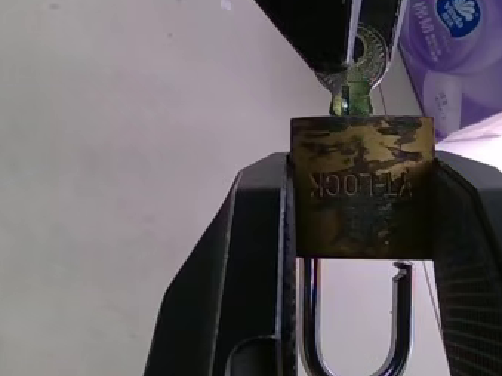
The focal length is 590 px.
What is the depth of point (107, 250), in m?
0.178
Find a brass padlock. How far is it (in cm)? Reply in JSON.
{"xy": [363, 184], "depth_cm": 9.5}
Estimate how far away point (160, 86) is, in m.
0.203
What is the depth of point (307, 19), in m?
0.101
